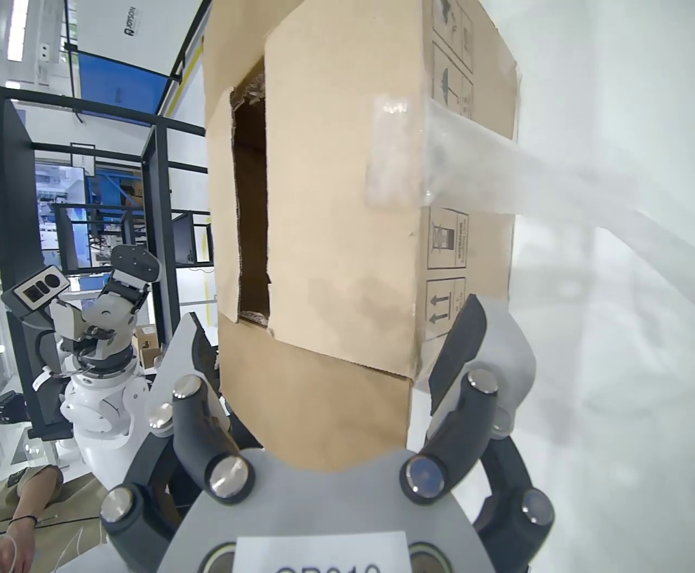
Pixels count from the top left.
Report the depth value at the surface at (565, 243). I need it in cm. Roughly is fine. approx. 20 centimetres
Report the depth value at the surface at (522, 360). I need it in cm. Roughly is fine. approx. 7 centimetres
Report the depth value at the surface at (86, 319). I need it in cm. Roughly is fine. approx. 27 centimetres
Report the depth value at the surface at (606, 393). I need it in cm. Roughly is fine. approx. 19 centimetres
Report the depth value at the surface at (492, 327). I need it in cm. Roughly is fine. approx. 7 centimetres
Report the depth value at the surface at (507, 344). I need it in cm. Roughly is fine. approx. 7 centimetres
